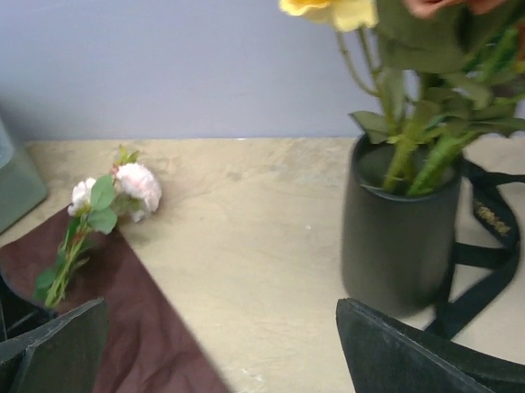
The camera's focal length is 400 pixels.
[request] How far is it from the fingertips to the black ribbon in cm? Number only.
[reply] 39.1
